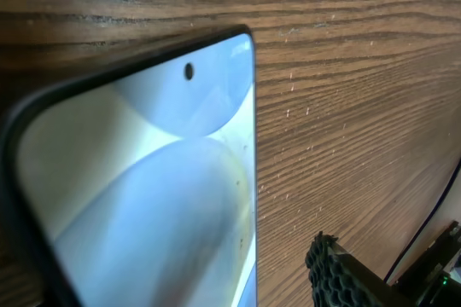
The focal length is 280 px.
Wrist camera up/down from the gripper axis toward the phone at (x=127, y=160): Up.
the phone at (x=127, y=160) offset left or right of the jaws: Left by 0.9 inches.
